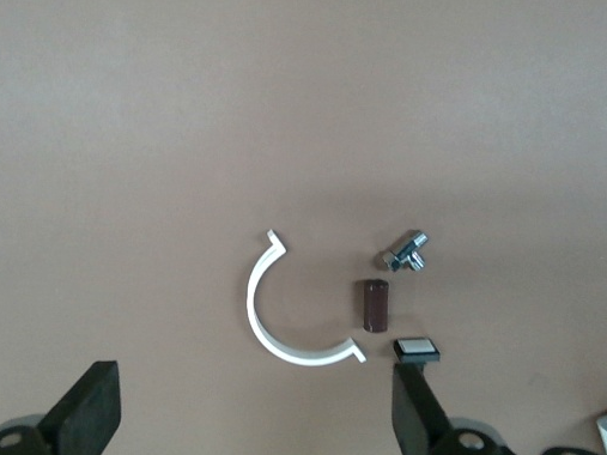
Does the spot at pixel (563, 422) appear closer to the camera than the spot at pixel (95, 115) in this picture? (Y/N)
N

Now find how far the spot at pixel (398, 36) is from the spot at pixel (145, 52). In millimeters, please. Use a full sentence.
The 3D distance between the spot at pixel (145, 52) and the spot at pixel (398, 36) comes to 291 mm.

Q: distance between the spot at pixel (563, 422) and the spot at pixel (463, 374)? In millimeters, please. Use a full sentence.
In the real scene, the spot at pixel (563, 422) and the spot at pixel (463, 374) are separated by 169 mm, point to point.

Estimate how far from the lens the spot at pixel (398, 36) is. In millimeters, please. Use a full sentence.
The spot at pixel (398, 36) sits 539 mm from the camera.

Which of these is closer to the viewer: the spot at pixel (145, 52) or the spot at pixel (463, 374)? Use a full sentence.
Of the two, the spot at pixel (145, 52) and the spot at pixel (463, 374), the one nearest the camera is the spot at pixel (145, 52).

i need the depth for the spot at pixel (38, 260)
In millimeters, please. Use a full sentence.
The picture puts the spot at pixel (38, 260) at a depth of 538 mm.

